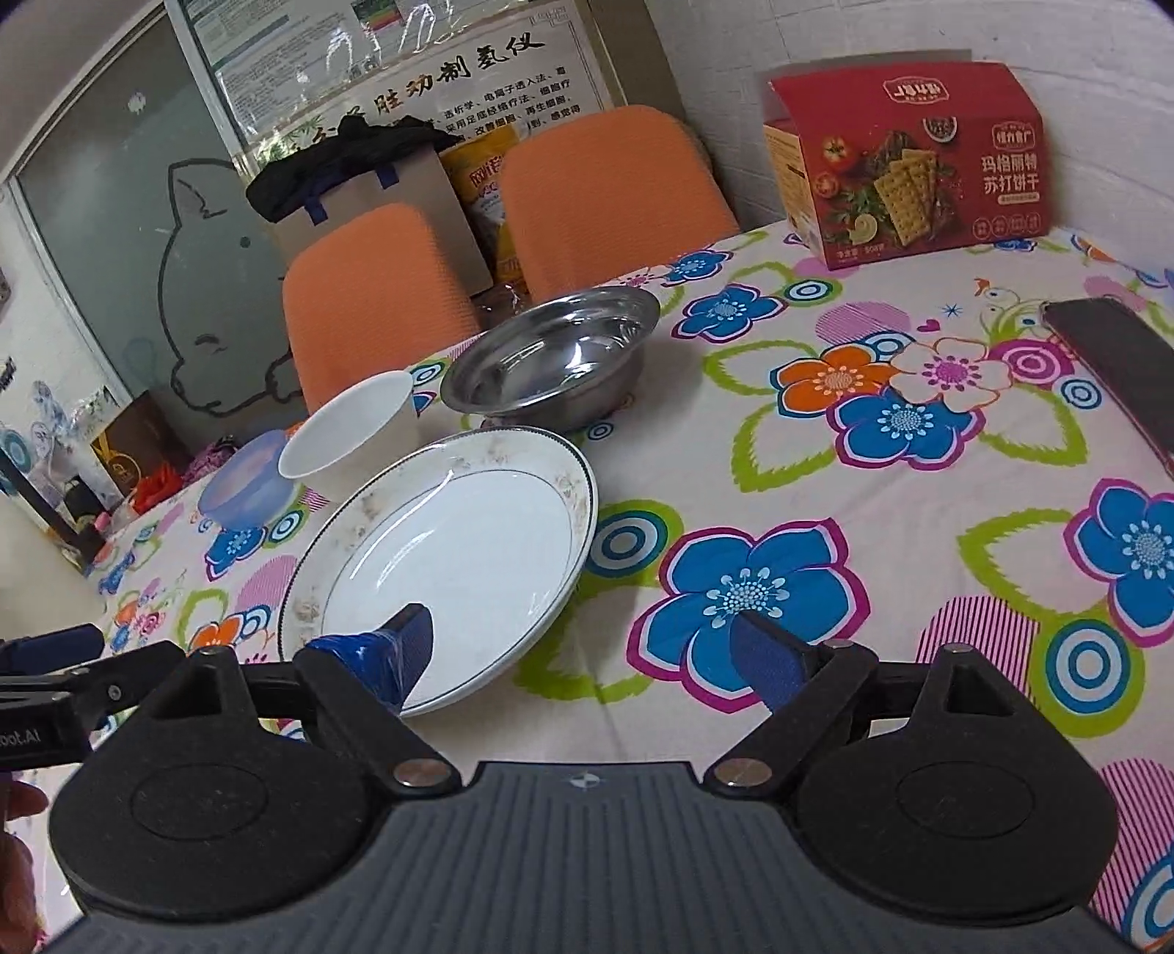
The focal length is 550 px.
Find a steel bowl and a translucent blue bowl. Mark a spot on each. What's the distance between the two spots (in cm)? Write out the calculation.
Steel bowl: at (569, 349), depth ~ 36.0 cm
Translucent blue bowl: at (246, 492), depth ~ 35.6 cm
Difference in the image plane ~ 26.2 cm
Depth difference = 36.0 - 35.6 = 0.4 cm
Straight-line distance = sqrt(difference in the image plane**2 + depth difference**2) = sqrt(26.2**2 + 0.4**2) = 26.2 cm
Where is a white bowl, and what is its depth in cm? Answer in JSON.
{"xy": [356, 419], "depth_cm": 39.9}
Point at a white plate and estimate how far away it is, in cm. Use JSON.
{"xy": [478, 528], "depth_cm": 28.7}
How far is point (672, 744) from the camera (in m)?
0.17
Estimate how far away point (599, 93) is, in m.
1.09
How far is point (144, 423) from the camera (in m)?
1.30
